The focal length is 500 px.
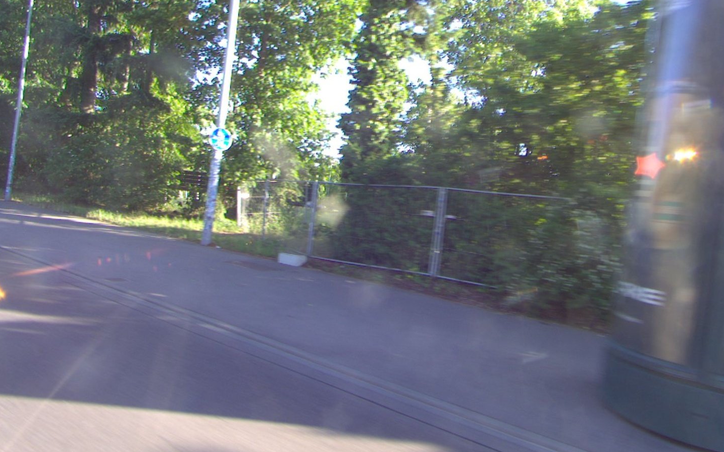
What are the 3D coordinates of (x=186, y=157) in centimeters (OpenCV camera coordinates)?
(-708, -267, 2048)

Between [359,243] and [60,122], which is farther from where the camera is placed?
[60,122]

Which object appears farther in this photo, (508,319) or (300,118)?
(300,118)

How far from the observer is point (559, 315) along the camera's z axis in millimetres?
8701

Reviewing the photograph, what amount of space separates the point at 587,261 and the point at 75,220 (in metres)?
17.2

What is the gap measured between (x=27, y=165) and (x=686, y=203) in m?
34.2

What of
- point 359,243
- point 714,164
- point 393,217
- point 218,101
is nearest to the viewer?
point 714,164

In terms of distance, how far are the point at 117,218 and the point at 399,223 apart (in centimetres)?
1245

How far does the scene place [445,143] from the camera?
11338mm

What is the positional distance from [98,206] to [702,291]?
23569mm

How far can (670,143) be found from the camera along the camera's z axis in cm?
409

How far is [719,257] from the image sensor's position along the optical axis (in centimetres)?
372

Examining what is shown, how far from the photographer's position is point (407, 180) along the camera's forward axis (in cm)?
1081

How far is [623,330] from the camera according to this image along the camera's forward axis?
445cm

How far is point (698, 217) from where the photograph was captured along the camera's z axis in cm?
383

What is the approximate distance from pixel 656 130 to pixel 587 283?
455 centimetres

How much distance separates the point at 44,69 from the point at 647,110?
28.1 metres

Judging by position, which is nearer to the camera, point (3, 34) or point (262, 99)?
point (262, 99)

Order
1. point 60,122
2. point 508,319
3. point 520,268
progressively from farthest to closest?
point 60,122 > point 520,268 > point 508,319

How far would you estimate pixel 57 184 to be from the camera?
21.6 metres

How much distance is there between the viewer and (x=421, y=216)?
10596 mm

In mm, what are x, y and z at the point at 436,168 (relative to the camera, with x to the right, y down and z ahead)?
(1732, -1286, 11421)

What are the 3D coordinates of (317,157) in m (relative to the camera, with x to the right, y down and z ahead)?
(-1.85, -2.80, 21.15)
